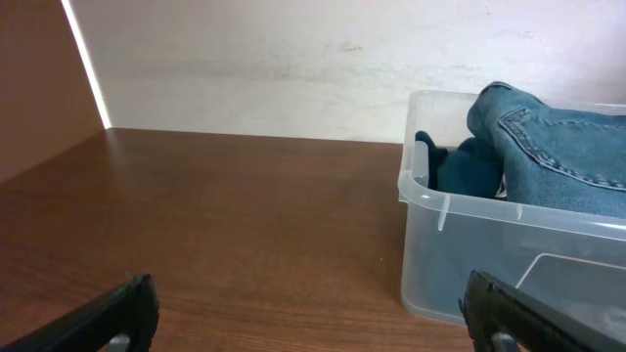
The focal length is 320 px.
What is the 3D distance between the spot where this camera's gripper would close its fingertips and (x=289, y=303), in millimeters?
220

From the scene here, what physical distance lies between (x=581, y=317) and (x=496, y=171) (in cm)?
13.1

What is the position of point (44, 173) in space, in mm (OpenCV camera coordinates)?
(-449, -6, 522)

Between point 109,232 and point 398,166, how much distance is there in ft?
1.404

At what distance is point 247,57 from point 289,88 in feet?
0.305

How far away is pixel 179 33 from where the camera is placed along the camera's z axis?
0.581 meters

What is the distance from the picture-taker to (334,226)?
396mm

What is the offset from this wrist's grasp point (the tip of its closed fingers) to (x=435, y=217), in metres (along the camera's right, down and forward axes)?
(0.082, -0.007, 0.116)

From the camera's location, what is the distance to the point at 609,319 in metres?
0.229

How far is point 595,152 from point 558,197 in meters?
0.087

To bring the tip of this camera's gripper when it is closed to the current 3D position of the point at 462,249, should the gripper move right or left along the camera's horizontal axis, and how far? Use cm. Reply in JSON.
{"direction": "right", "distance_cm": 10.6}

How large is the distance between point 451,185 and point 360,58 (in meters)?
0.331

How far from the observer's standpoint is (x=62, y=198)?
0.457m

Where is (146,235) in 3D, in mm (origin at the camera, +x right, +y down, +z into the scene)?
(-205, 71, 384)

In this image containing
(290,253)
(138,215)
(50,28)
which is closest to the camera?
(290,253)

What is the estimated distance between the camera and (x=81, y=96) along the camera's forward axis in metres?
0.627

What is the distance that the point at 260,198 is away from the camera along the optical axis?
45.2 centimetres

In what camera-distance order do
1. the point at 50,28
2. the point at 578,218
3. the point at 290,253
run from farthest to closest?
the point at 50,28
the point at 290,253
the point at 578,218

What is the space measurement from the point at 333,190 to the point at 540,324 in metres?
0.404

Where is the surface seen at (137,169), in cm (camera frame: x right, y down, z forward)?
(-29.7, -1.3, 52.9)

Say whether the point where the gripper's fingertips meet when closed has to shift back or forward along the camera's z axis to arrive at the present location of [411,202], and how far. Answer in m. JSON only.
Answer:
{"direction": "forward", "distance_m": 0.127}

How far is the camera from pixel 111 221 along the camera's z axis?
1.338ft

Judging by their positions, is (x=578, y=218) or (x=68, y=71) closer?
(x=578, y=218)

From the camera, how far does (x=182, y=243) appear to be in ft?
1.211

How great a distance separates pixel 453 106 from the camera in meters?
0.432

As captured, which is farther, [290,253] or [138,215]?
[138,215]

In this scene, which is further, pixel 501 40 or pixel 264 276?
pixel 501 40
